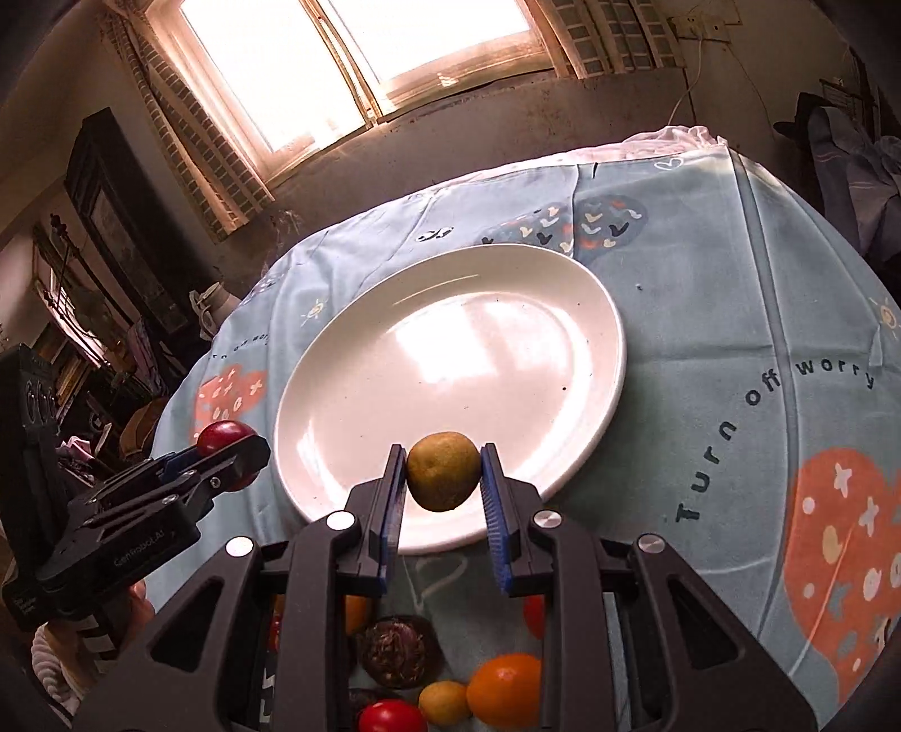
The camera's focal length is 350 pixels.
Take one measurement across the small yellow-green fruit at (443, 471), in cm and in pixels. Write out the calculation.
Actual size ≈ 2.6 cm
Opposite edges: (439, 432), (448, 510)
Size in the image = √((448 - 439)² + (510 - 432)²) = 79 px
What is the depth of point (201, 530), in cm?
24.8
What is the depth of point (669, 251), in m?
0.21
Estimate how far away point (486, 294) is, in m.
0.28
